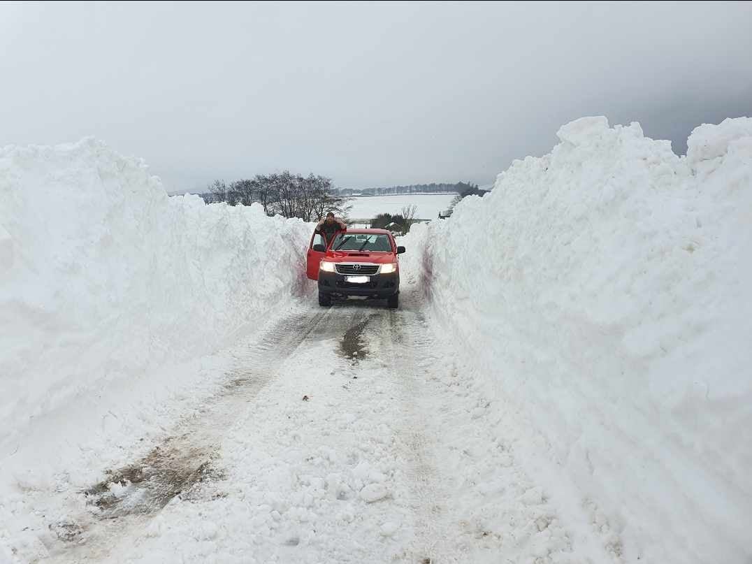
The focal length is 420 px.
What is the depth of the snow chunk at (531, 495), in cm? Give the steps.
Edge pixels: (519, 499), (545, 499)
Real size ~ 18.3 cm
Size in the image = 545 - 519 = 26 px
Distance from the camera = focal length * real size / size in the image = 420 * 18.3 / 26 = 295.6 cm
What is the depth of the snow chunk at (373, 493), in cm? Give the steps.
Edge pixels: (360, 496), (388, 489)
Real size ~ 21.6 cm
Size in the image = sqrt((388 - 360)**2 + (496 - 489)**2) = 29 px
Distance from the camera = focal length * real size / size in the image = 420 * 21.6 / 29 = 312.8 cm
